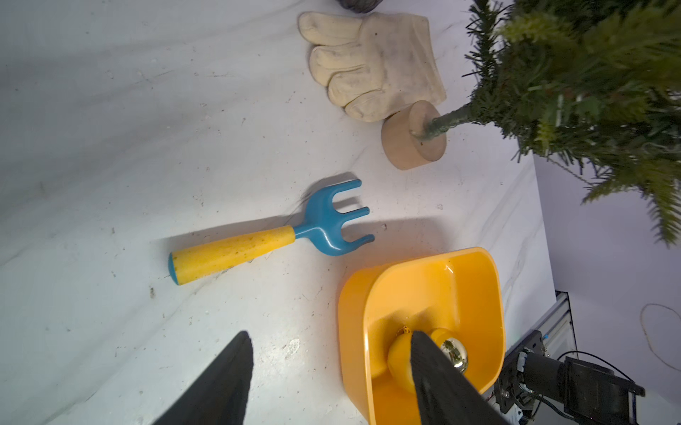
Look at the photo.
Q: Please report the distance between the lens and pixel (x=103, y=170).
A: 17.9 centimetres
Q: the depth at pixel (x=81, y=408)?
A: 16.3 centimetres
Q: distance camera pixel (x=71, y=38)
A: 17.6 centimetres
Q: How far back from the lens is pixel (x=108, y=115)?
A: 18.3 centimetres
